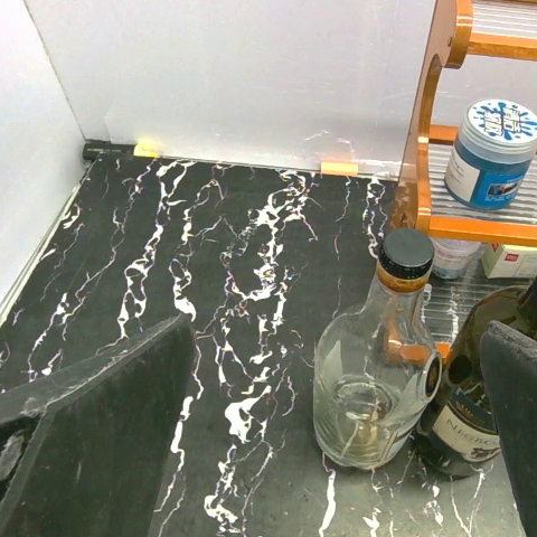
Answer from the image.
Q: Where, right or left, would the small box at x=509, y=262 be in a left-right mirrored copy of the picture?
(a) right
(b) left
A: b
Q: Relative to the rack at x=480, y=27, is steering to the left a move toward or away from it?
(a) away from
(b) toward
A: a
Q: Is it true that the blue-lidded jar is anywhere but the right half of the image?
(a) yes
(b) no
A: b
